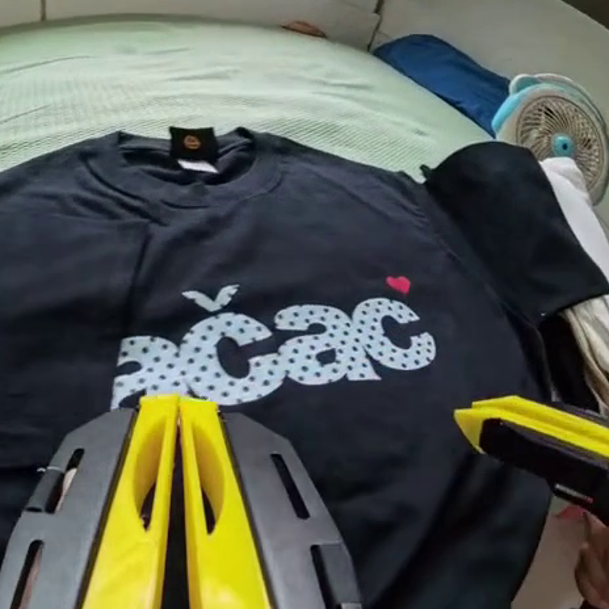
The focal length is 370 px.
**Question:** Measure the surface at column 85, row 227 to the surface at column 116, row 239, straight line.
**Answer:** Approximately 3.2 cm.

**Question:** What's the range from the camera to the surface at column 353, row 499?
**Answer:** Approximately 21.6 cm.

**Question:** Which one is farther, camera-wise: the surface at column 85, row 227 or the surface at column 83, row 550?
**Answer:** The surface at column 85, row 227.

